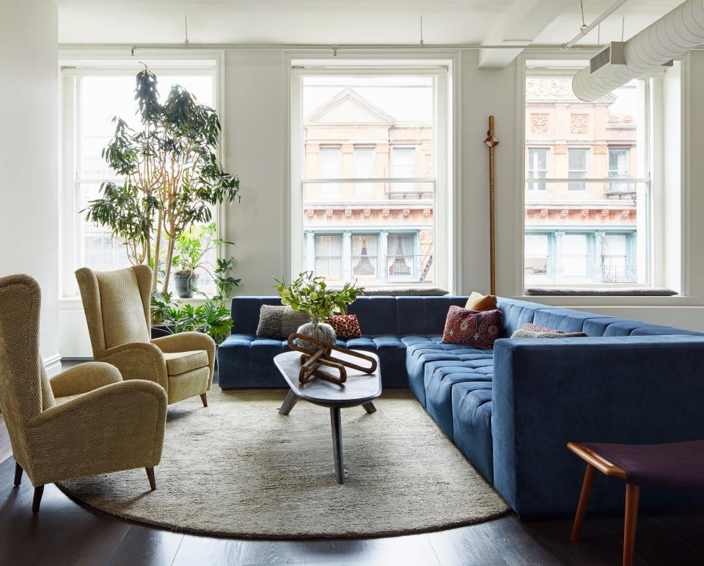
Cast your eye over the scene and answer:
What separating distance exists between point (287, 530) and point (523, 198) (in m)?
4.68

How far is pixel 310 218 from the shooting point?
6184mm

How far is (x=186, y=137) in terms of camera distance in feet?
17.6

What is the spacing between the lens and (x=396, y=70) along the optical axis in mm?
6160

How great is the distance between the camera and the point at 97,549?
209 centimetres

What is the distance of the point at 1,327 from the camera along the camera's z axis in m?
2.19

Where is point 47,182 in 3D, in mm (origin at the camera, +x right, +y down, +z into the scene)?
(-2611, -858, 4840)

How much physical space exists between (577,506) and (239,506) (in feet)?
4.56

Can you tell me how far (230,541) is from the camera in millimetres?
2154

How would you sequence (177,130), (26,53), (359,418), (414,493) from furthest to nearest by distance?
(177,130), (26,53), (359,418), (414,493)

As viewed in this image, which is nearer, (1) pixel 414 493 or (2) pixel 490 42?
(1) pixel 414 493

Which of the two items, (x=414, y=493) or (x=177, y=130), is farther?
(x=177, y=130)

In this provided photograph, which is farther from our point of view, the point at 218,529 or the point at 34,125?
the point at 34,125

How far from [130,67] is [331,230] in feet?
9.04

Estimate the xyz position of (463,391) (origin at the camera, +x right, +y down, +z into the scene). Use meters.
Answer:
(0.59, 0.57, 2.97)

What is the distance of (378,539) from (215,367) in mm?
3812

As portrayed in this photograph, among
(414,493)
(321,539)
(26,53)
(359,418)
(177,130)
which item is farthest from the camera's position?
(177,130)

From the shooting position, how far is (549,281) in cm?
620

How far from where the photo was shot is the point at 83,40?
18.8ft

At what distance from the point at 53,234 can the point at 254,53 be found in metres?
2.67

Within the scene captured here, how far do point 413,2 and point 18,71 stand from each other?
330 cm

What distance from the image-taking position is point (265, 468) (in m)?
2.87

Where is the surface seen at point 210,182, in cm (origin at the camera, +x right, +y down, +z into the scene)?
(-140, -100, 561)
